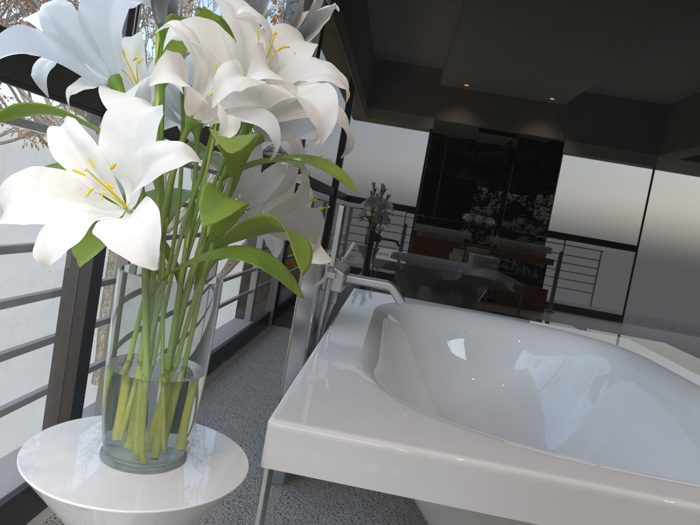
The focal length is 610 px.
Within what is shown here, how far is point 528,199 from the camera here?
4.01 metres

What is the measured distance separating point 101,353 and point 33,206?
15.6m

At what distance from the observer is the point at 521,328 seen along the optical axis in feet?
9.00

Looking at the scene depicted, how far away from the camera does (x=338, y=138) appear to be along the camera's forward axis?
4079 millimetres

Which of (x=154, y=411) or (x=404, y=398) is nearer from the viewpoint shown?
(x=154, y=411)

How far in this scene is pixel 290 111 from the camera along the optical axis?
0.78 m

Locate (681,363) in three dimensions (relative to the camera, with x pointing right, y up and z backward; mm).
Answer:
(2181, -704, -3991)

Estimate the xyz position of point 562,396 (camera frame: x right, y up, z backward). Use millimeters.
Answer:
(896, -588, -2552)

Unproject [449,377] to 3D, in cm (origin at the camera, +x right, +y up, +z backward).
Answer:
(44, -53, -266)

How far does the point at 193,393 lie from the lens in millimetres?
821

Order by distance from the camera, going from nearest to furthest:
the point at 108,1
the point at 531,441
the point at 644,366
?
the point at 108,1
the point at 644,366
the point at 531,441

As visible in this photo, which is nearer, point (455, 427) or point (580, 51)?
point (455, 427)

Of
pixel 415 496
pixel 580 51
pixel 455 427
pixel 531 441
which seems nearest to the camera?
pixel 415 496

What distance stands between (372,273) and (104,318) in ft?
5.61

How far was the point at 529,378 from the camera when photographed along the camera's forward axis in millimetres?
2657

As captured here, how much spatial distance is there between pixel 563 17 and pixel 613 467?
355 centimetres

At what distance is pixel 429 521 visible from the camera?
1.47 m

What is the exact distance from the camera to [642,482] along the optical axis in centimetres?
102

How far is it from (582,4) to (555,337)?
2396 mm

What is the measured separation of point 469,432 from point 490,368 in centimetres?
164

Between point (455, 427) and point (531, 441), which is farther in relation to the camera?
point (531, 441)

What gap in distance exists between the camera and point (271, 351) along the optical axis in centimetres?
347

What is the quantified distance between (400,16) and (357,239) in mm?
1503
